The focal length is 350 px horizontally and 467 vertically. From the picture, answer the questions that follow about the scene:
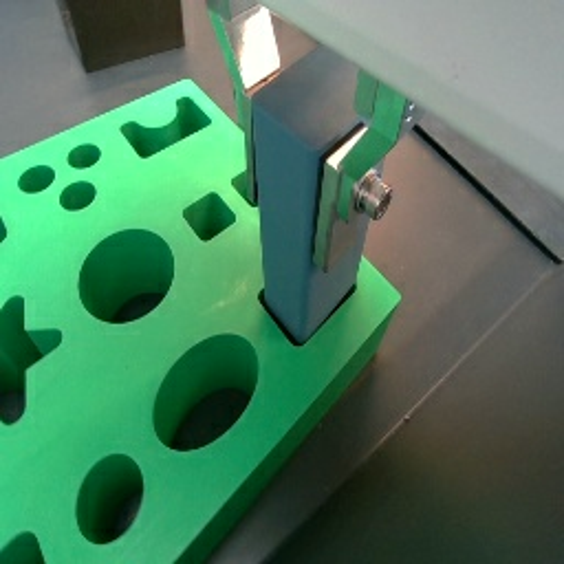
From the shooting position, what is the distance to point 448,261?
0.290 metres

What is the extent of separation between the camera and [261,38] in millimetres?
121

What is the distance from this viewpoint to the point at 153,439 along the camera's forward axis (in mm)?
155

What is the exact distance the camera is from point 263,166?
131mm

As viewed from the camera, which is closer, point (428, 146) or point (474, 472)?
point (474, 472)

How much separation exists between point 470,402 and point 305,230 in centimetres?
17.1

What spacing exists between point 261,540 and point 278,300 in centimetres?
9.7

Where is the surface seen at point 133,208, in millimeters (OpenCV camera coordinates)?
(-91, -37, 221)

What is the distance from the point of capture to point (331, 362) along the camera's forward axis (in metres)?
0.181

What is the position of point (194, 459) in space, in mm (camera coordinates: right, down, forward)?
(-36, 58, 153)

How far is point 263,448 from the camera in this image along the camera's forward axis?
0.517 feet

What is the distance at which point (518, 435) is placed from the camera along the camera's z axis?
0.724ft

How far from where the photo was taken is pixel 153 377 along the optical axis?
169 mm

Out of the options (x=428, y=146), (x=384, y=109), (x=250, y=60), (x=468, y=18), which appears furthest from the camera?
(x=428, y=146)

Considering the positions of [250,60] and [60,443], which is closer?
[250,60]

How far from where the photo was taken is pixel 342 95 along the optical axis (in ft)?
0.404

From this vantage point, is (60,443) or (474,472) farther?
(474,472)

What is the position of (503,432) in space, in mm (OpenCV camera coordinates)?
(147, 72, 221)

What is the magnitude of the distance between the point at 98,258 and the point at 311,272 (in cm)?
13.7

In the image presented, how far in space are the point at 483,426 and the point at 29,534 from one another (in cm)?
24.9

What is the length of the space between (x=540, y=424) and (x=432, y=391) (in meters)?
0.071

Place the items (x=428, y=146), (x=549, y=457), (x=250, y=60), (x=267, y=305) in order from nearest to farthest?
(x=250, y=60) < (x=267, y=305) < (x=549, y=457) < (x=428, y=146)

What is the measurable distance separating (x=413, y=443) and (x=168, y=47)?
0.417 m
